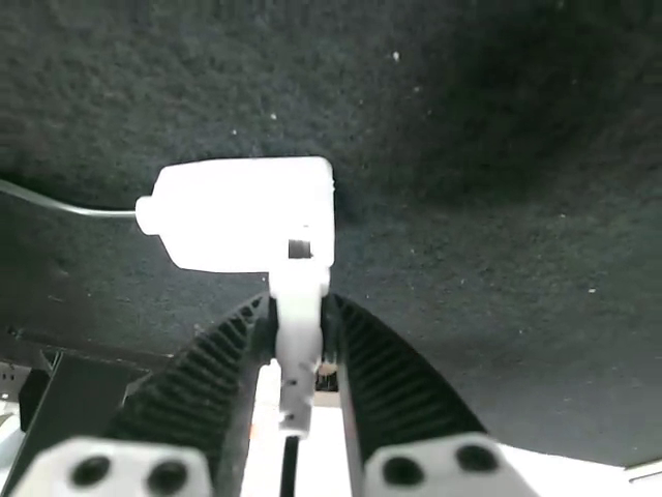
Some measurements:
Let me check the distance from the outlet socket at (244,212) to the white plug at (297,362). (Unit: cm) I get 4.3 cm.
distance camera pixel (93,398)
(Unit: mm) Somewhere near 226 mm.
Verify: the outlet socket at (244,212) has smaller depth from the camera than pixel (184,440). No
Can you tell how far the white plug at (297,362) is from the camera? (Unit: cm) The white plug at (297,362) sits about 12.7 cm away.
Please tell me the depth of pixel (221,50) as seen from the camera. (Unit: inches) 4.1 in, roughly.
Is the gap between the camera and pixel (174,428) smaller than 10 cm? Yes
